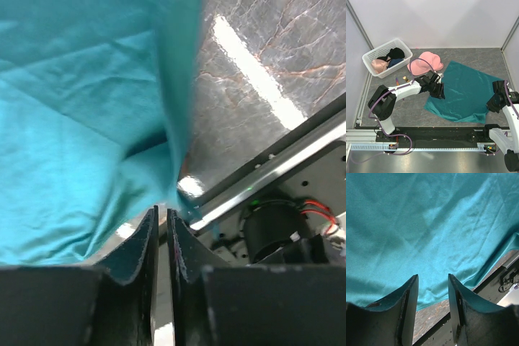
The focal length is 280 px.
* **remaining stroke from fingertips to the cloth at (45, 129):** 5.2 inches.
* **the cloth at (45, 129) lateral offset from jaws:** 4.5 inches left.
